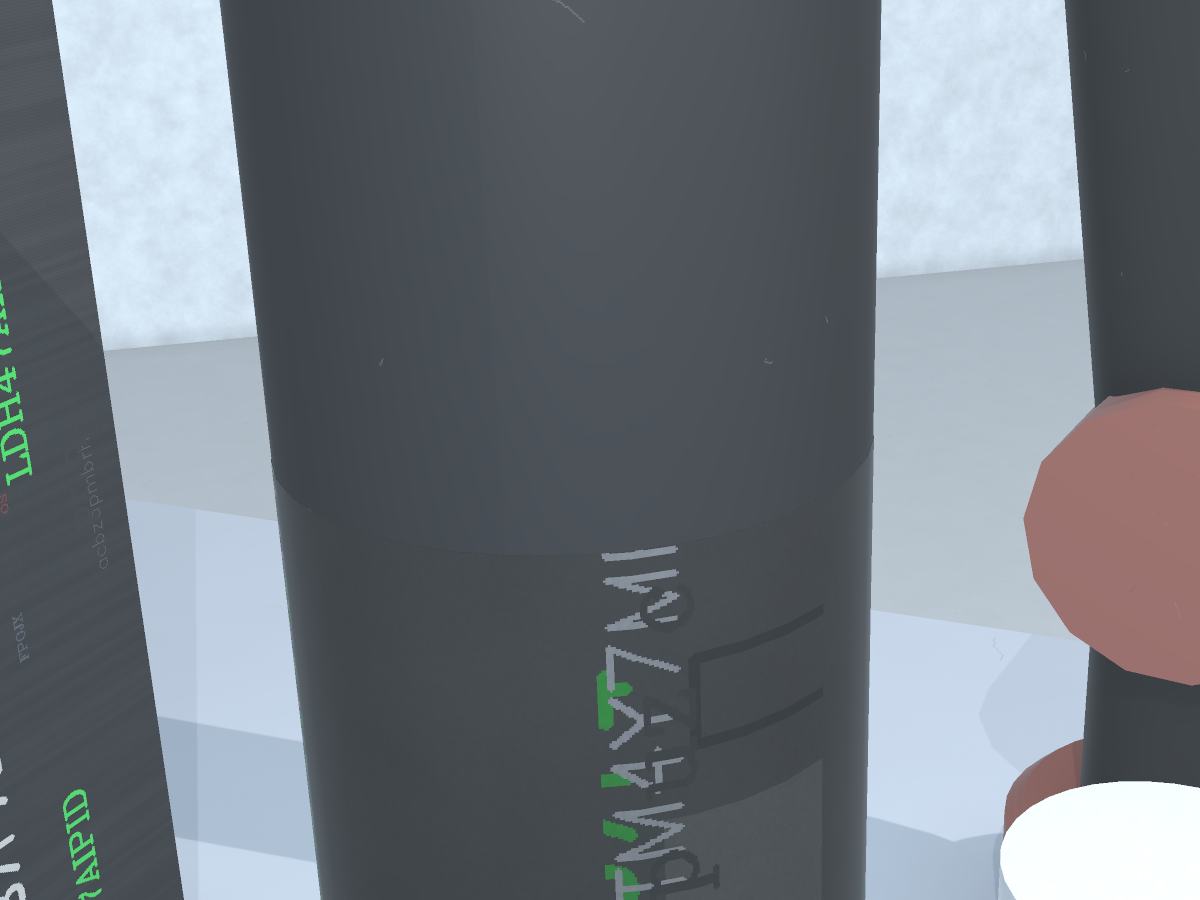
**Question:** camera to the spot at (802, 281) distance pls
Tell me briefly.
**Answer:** Roughly 22.7 centimeters from the viewpoint.

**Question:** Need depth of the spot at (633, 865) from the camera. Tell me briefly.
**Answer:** Around 24.5 centimeters.

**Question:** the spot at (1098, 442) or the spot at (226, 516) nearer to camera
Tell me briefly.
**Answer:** The spot at (1098, 442), I think.

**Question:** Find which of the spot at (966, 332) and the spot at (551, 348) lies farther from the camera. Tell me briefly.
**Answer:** The spot at (966, 332) is more distant.

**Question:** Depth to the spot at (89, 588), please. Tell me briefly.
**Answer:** 34.1 centimeters.

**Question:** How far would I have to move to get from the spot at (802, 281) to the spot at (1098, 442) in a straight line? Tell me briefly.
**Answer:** Somewhere around 12.6 centimeters.

